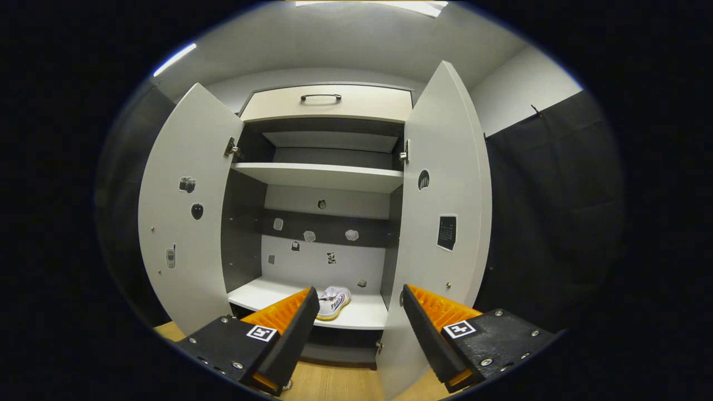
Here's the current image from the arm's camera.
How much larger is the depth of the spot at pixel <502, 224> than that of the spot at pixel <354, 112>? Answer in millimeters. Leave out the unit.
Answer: 248
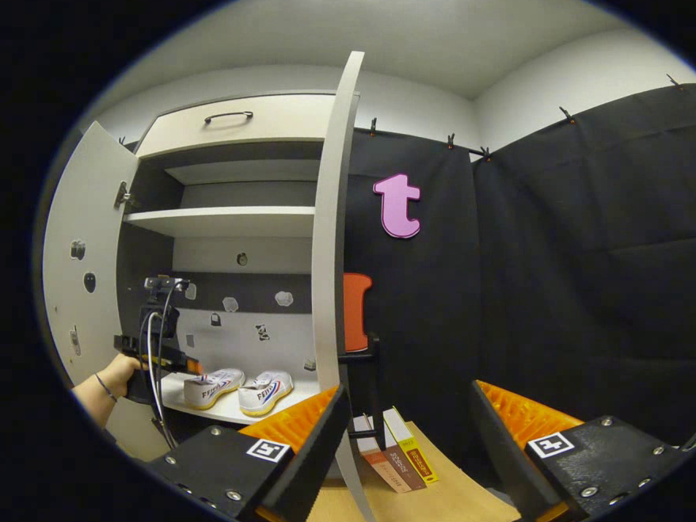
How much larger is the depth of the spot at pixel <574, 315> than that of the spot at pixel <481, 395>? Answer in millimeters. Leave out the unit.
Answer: 383
